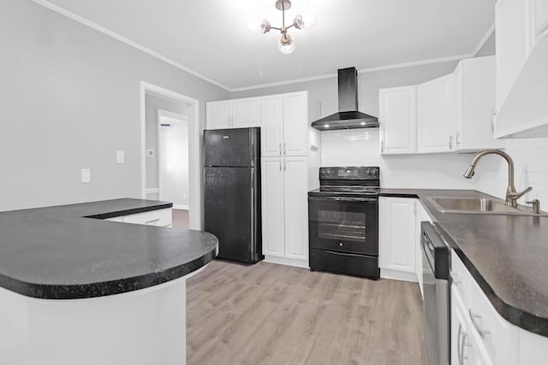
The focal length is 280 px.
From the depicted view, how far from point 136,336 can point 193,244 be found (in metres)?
0.32

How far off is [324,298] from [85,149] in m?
2.46

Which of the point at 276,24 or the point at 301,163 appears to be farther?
the point at 301,163

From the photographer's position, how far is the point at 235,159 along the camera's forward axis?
3430 millimetres

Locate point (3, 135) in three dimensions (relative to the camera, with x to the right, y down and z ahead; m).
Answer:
(-1.81, -0.31, 1.85)

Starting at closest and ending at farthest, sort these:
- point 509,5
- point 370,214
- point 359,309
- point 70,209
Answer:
point 509,5, point 70,209, point 359,309, point 370,214

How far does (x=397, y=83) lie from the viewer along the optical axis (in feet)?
11.2

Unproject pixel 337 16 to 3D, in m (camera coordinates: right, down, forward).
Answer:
(0.53, -1.38, 2.30)

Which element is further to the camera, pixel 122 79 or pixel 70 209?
pixel 122 79

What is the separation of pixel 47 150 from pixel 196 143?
5.77ft

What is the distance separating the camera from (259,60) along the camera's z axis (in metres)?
3.23

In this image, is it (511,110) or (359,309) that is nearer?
(511,110)

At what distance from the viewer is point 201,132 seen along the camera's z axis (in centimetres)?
375

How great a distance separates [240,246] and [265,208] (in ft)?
1.84

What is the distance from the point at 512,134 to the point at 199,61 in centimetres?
305

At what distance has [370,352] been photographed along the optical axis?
1773mm

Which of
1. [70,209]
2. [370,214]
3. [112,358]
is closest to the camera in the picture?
[112,358]

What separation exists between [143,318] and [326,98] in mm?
3480

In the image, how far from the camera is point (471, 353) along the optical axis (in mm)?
880

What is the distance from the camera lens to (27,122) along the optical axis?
197cm

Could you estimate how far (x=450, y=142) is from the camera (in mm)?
2725

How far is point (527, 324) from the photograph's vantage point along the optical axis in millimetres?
515

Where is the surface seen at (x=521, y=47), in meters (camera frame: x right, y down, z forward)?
(1.00, -0.55, 1.12)
